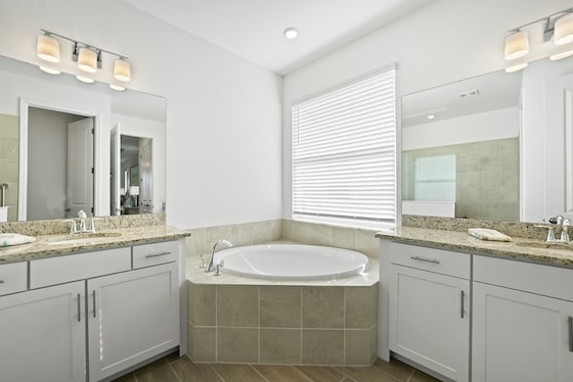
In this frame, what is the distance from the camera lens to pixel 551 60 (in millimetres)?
1597

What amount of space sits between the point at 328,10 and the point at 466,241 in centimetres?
195

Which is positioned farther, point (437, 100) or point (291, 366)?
point (437, 100)

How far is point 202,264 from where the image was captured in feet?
6.97

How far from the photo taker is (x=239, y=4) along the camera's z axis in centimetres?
201

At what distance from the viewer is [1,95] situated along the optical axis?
5.10 feet

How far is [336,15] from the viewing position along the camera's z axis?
2.16 meters

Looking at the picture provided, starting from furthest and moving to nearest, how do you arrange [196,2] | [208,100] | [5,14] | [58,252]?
[208,100] → [196,2] → [5,14] → [58,252]

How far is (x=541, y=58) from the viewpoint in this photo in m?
1.63

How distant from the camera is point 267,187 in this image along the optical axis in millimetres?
3077

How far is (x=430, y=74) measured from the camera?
6.83 feet

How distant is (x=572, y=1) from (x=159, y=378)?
3.28 m

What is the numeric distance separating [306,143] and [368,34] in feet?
3.96

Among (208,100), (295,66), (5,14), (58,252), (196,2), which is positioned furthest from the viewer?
(295,66)

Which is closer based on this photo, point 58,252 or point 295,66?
point 58,252

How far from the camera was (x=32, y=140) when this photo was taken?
5.41ft

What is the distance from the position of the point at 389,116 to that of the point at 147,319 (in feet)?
7.86

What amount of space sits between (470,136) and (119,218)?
268 cm

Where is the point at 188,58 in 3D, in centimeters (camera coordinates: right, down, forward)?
(-91, -122, 239)

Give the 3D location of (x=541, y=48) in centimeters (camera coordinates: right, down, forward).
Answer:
(156, -87, 163)

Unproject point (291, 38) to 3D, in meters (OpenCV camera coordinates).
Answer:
(0.04, -1.44, 2.45)

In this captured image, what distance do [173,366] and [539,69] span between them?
116 inches

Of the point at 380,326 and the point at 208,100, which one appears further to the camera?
the point at 208,100
